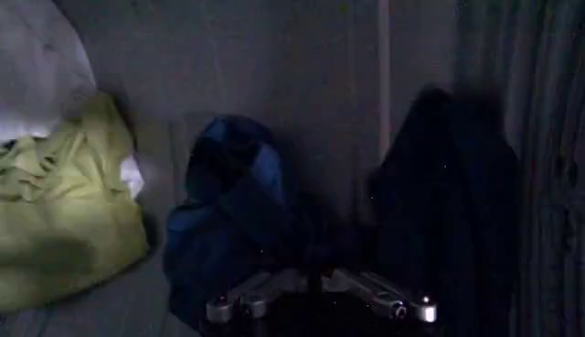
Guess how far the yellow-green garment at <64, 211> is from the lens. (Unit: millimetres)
I'd estimate 282 millimetres.
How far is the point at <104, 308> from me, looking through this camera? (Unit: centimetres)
Depth: 32.3 centimetres.
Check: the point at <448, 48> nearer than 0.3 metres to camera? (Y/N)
Y
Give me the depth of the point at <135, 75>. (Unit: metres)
Somewhere near 0.257 metres.
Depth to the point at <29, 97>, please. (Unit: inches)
The depth is 10.5 inches.
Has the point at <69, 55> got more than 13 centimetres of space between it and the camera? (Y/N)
Y
